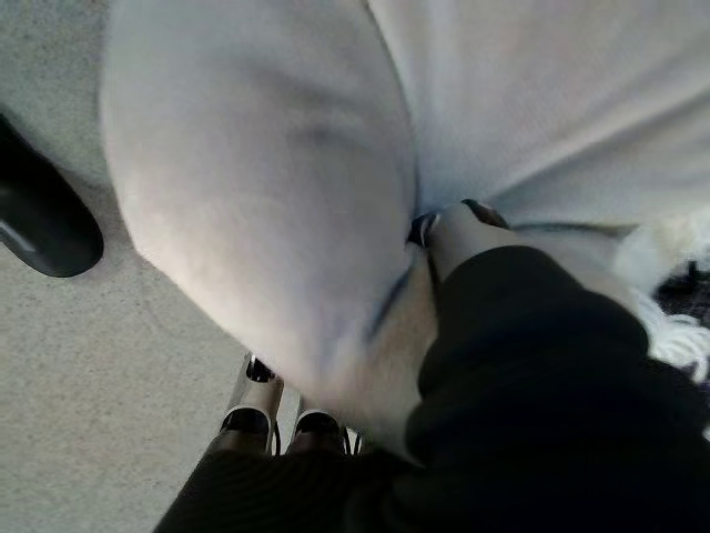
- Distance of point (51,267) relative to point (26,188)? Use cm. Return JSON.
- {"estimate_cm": 7.3}
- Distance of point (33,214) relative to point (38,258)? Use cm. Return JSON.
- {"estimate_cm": 4.2}
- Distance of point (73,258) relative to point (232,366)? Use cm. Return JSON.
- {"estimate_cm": 18.7}
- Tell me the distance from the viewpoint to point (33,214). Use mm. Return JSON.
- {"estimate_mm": 298}
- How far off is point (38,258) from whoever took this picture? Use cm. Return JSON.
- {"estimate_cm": 31.4}
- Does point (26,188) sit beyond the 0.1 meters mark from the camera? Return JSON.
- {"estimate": true}
